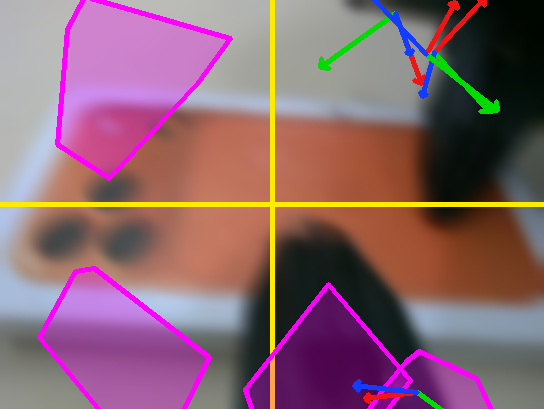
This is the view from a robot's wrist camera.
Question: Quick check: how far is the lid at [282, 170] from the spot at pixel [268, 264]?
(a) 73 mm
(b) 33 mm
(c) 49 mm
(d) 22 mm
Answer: (c) 49 mm

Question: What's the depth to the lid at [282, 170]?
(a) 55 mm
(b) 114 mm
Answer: (b) 114 mm

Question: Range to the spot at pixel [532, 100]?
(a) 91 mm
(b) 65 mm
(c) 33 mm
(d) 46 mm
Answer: (a) 91 mm

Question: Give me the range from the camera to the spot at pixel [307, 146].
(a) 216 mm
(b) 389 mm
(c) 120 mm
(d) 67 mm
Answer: (c) 120 mm

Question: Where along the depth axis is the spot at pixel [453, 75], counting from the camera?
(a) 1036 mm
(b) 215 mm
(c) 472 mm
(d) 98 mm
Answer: (d) 98 mm

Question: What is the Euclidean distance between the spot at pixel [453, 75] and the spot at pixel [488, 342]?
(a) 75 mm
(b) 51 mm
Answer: (a) 75 mm

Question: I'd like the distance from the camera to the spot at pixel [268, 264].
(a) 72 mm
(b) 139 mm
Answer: (a) 72 mm

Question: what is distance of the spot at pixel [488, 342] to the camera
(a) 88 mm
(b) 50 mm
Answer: (a) 88 mm

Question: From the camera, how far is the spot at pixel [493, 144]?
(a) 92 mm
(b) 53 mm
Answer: (a) 92 mm

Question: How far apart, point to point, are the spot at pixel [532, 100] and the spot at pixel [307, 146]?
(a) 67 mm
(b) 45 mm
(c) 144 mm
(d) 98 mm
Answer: (a) 67 mm

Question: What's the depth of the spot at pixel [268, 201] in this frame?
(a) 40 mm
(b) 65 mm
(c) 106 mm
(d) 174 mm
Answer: (c) 106 mm

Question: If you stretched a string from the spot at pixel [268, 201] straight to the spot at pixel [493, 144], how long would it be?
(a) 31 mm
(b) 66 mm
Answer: (b) 66 mm

